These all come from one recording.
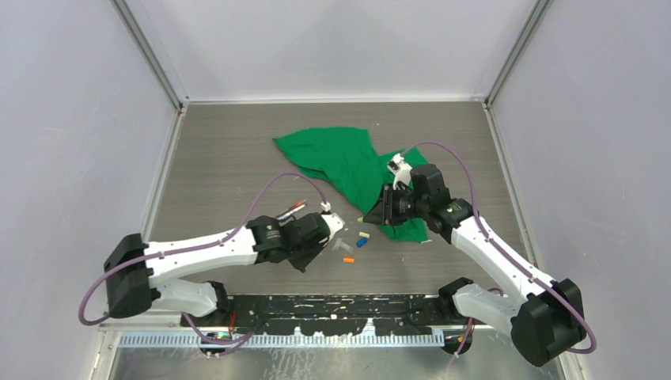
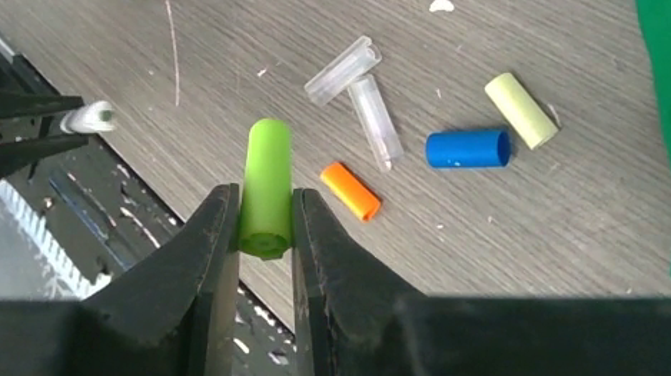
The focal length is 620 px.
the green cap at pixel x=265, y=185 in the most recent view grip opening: 11 millimeters
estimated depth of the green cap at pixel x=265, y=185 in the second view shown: 142 millimeters
